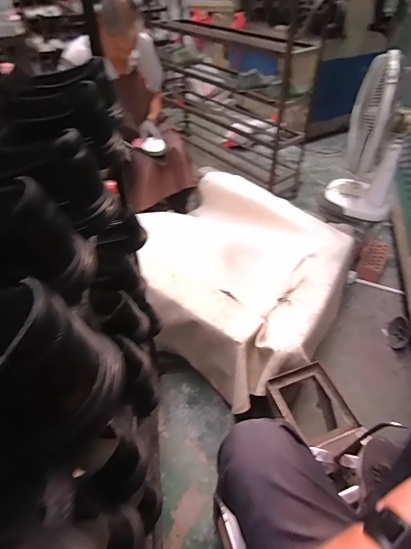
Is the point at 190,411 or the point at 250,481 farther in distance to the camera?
the point at 190,411

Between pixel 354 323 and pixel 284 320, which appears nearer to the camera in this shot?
pixel 284 320

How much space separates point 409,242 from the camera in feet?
5.221

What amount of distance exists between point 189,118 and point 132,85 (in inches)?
40.88

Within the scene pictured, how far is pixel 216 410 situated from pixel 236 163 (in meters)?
1.618

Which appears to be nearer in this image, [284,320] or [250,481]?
[250,481]

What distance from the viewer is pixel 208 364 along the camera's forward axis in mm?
1212

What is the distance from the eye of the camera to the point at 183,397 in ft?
4.114

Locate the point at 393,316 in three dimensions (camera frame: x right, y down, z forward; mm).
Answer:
(865, 194, 1551)

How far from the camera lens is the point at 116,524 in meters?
0.370

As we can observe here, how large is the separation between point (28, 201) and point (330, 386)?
980 mm

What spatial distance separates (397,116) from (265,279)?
0.801 meters

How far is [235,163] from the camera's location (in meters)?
2.268

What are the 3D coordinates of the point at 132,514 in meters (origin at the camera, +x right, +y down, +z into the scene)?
(-0.090, 0.294, 0.411)

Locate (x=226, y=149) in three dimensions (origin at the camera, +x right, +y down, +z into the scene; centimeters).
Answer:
(15.1, -88.1, 241.8)

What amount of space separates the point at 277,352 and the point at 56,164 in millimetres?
860

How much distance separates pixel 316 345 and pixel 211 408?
456 mm

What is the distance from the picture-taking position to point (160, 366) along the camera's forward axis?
132.0 centimetres

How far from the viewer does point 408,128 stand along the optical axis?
1.297 m

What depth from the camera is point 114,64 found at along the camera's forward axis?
1.546 m

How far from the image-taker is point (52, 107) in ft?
1.506

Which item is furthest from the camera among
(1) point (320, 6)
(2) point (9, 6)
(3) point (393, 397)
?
(1) point (320, 6)

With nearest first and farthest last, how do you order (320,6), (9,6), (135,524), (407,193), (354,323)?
(135,524) → (9,6) → (354,323) → (407,193) → (320,6)
